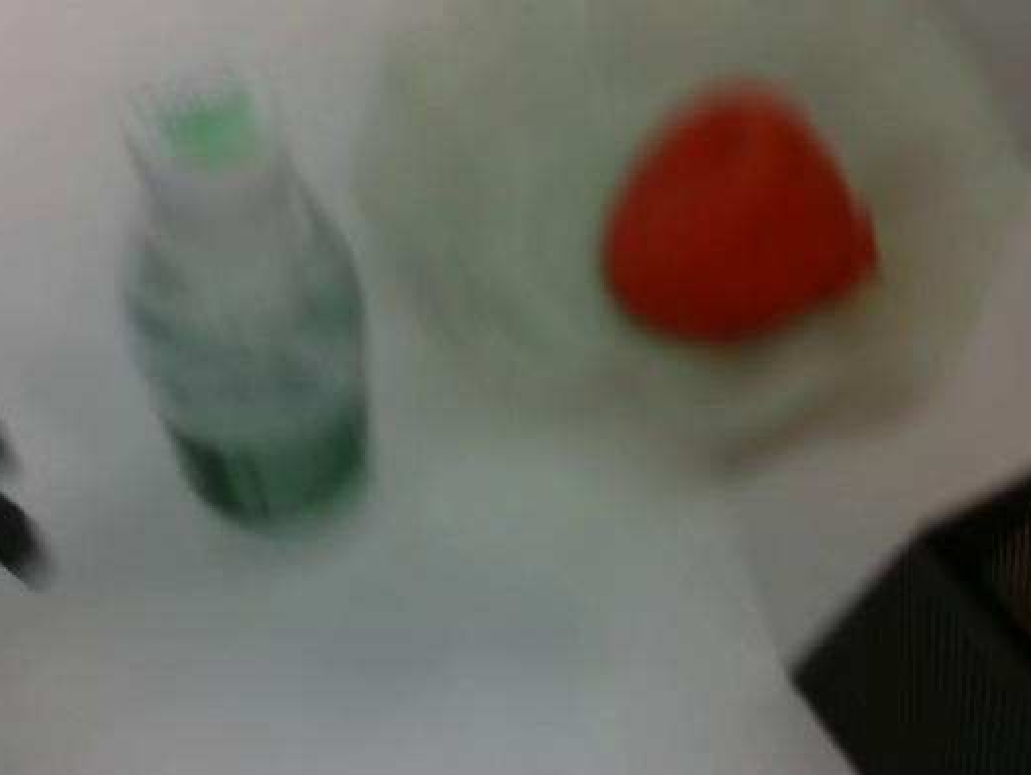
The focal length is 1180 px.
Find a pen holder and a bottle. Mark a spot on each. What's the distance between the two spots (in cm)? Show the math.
Pen holder: at (959, 687), depth ≈ 27.6 cm
Bottle: at (242, 354), depth ≈ 28.1 cm
Difference across the image ≈ 18.4 cm
Depth difference = 28.1 − 27.6 = 0.5 cm
Straight-line distance = √(difference across the image² + depth difference²) = √(18.4² + 0.5²) = 18.4 cm
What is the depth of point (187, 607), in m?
0.370
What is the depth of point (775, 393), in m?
0.413
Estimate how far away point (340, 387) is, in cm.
30.4
